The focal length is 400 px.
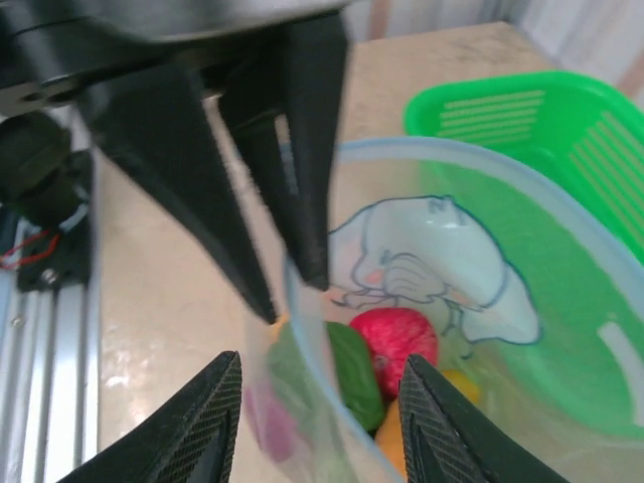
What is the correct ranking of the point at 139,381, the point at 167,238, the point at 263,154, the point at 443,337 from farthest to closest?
the point at 167,238 → the point at 139,381 → the point at 443,337 → the point at 263,154

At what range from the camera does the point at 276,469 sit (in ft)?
1.07

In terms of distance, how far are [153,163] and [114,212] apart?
0.44 m

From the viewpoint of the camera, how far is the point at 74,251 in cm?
43.1

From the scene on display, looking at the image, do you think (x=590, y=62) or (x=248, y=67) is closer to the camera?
(x=248, y=67)

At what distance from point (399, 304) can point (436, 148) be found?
139 mm

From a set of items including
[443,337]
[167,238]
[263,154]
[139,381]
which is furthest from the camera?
[167,238]

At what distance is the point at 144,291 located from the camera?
0.42 metres

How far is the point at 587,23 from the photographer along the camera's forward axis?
620mm

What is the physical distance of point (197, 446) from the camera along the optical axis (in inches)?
2.83

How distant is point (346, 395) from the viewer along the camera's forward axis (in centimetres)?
25.8

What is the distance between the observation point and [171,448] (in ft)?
0.20

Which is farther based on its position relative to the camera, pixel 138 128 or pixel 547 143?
pixel 547 143

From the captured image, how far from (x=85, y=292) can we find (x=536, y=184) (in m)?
0.42

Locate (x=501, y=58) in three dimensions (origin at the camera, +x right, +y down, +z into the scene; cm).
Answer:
(30.7, -30.3, 66.2)

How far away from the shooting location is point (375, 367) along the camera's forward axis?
28.6 centimetres

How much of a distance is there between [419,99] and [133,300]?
37.9 cm

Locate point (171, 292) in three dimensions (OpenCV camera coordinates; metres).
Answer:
(-0.155, 0.056, 0.415)

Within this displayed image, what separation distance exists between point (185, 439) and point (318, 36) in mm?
94

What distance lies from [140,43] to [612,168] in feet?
1.76

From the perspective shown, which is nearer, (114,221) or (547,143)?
(114,221)

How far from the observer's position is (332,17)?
10.0 cm

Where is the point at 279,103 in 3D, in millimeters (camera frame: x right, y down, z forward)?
(-11, -37, 106)
